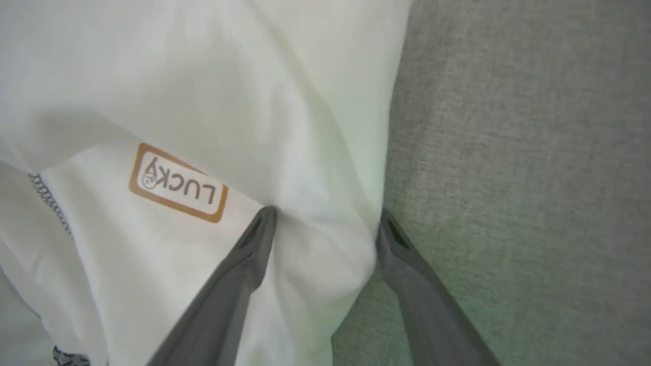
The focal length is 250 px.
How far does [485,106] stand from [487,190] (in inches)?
1.21

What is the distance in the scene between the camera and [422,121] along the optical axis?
9.6 centimetres

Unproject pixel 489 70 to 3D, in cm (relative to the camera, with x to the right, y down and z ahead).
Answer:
(6.0, -4.9, 9.0)

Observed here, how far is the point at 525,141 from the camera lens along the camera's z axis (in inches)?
3.42

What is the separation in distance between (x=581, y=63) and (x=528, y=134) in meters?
0.029

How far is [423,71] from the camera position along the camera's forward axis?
0.316 feet

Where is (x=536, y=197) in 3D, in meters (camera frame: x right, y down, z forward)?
(0.074, -0.002, 0.086)

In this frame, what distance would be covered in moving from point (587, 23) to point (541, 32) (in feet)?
0.052

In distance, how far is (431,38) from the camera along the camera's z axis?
0.098 m

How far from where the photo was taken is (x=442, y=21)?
9.8cm

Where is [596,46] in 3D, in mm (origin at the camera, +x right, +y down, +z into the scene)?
(94, -55, 81)

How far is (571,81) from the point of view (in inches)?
3.22

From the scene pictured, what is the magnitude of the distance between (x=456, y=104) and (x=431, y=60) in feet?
0.068

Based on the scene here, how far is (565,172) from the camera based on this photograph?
0.273 feet

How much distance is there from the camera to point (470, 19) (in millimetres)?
95

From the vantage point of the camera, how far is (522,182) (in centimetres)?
8.8

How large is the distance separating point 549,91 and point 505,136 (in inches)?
0.80

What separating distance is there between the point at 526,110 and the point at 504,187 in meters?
0.028
